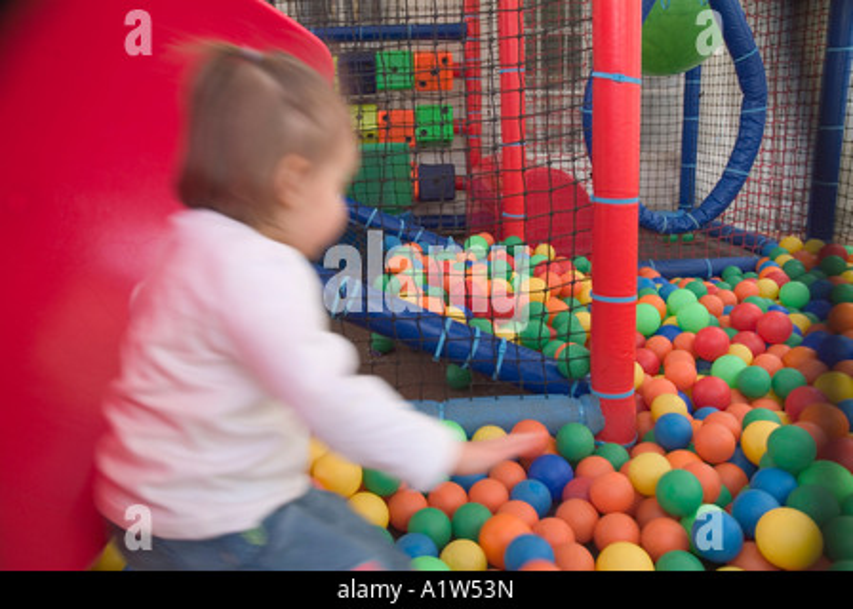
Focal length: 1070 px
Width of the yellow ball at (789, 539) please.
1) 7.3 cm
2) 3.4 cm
1) 7.3 cm
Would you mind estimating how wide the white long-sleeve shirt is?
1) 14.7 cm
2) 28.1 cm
2) 28.1 cm
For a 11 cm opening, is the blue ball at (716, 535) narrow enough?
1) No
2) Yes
2) Yes
